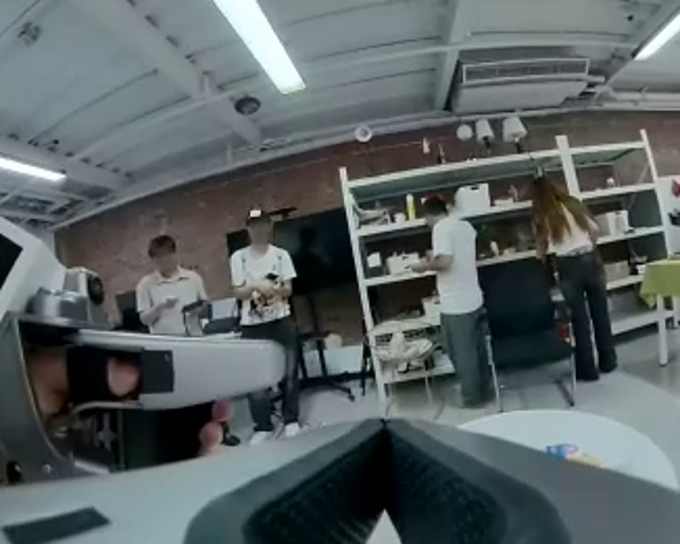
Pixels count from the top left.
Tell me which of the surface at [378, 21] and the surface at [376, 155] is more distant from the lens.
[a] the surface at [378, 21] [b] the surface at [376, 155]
b
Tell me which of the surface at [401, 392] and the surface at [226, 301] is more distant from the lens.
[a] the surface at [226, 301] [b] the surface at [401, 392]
a
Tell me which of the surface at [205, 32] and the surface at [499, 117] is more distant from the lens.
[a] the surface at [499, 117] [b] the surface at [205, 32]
a
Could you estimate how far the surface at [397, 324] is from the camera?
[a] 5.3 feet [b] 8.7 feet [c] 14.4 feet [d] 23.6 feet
b
